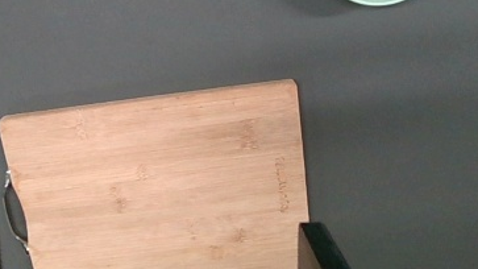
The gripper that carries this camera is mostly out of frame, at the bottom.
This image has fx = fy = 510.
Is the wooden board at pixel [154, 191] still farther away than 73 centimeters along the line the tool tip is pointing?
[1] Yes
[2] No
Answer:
[2] No
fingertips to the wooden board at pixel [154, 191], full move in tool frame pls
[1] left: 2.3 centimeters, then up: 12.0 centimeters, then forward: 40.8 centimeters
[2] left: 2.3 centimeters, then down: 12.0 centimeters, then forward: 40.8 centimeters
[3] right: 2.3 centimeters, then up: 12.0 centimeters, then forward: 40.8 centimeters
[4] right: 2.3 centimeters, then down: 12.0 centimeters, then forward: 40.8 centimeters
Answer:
[2] left: 2.3 centimeters, then down: 12.0 centimeters, then forward: 40.8 centimeters
